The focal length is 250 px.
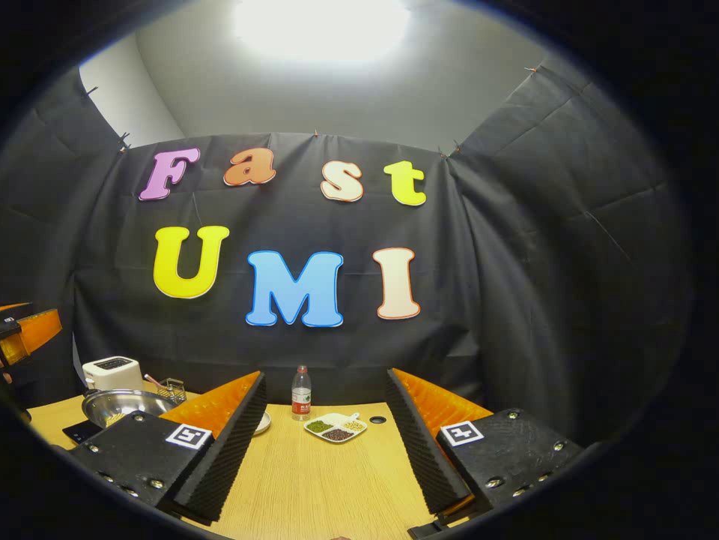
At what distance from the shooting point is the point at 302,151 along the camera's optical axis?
1017mm

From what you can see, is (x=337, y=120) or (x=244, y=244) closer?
(x=244, y=244)

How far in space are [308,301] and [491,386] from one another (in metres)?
0.76

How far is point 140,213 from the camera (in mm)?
732

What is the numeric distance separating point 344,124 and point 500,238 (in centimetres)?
219.6

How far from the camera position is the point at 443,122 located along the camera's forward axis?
187.0 cm

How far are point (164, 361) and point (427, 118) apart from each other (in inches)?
110.91

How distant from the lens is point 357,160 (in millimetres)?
1067

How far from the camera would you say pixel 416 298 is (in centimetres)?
89.7

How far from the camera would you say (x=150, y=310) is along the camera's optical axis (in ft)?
2.16

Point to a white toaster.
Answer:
(111, 372)

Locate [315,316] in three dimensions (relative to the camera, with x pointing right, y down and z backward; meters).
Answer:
(-0.153, 0.186, -0.828)

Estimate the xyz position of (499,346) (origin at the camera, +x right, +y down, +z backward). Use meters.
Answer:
(0.480, 0.279, -0.669)

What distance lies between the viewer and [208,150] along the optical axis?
2.995 ft

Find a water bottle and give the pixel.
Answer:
(301,393)

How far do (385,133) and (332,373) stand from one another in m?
2.55

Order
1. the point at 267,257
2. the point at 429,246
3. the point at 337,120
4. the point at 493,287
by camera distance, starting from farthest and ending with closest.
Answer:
the point at 337,120
the point at 429,246
the point at 267,257
the point at 493,287

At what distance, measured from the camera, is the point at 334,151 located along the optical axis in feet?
3.47

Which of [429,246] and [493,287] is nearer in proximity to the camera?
[493,287]
